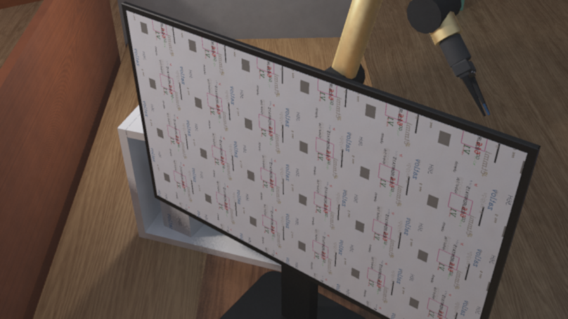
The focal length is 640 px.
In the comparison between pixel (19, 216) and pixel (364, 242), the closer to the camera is pixel (364, 242).
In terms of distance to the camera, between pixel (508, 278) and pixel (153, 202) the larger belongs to pixel (508, 278).
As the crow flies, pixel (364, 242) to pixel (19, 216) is 0.653 m.
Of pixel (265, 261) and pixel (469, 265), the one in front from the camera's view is pixel (469, 265).
